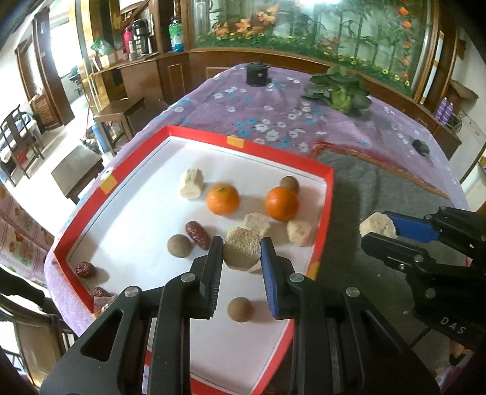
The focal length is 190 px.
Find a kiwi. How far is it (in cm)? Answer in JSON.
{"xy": [179, 246], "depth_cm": 15.5}
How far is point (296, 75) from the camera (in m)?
0.530
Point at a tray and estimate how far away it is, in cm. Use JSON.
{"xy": [120, 231], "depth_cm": 18.3}
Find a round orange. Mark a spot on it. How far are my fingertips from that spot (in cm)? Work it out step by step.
Where the fingertips would meet: pixel (240, 247), depth ≈ 13.1 cm
Round orange: pixel (281, 200), depth ≈ 17.2 cm
Ahead = object depth − fingertip depth = 17.2 − 13.1 = 4.1 cm
Right of the fingertips ≈ 3.8 cm
Down from the fingertips ≈ -3.2 cm
Total distance = √(ahead² + right² + down²) = √(4.1² + 3.8² + (-3.2)²) = 6.4 cm
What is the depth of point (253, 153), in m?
0.247
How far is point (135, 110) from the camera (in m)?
1.063
